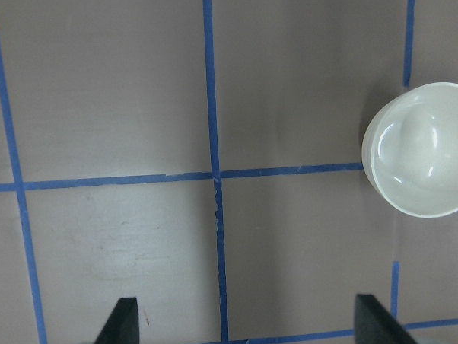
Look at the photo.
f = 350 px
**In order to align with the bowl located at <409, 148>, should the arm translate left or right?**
right

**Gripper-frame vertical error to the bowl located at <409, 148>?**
60 mm up

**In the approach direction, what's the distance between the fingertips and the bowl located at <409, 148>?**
around 304 mm

